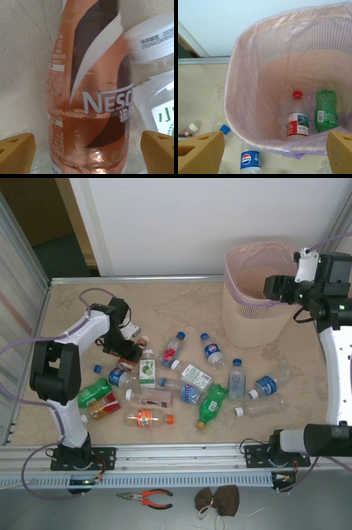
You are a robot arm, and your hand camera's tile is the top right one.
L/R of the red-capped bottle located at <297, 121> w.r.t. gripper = Right
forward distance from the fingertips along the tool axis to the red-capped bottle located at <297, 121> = 9.4 in
